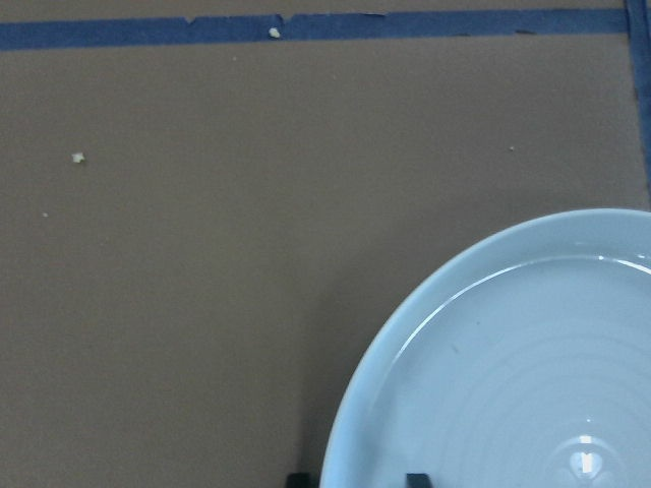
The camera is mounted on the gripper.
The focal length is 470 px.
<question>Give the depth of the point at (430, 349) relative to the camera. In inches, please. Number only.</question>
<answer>6.1</answer>
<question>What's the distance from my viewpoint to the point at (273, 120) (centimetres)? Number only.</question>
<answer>16.4</answer>
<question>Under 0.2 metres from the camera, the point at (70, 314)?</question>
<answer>yes</answer>
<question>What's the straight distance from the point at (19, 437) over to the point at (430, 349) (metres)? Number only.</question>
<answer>0.133</answer>
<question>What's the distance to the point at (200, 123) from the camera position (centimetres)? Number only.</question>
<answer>16.1</answer>
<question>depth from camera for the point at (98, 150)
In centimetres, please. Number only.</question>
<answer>15.7</answer>
